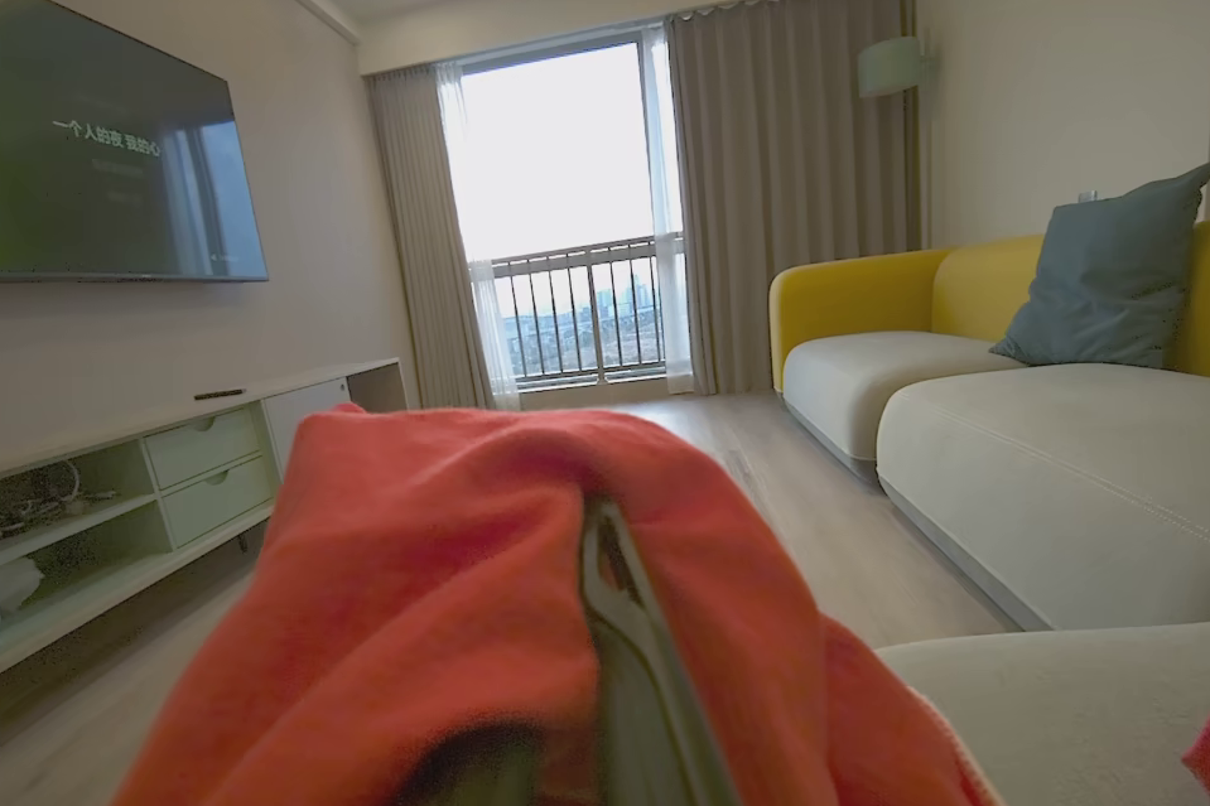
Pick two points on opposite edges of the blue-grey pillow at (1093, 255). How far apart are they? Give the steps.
Actual size ≈ 35.5 cm
Edges: (1043, 244), (1187, 278)
Apparent size = √((1187 − 1043)² + (278 − 244)²) = 148 px
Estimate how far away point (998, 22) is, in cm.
241.1
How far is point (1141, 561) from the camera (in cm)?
70.2
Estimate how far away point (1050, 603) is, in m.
0.878
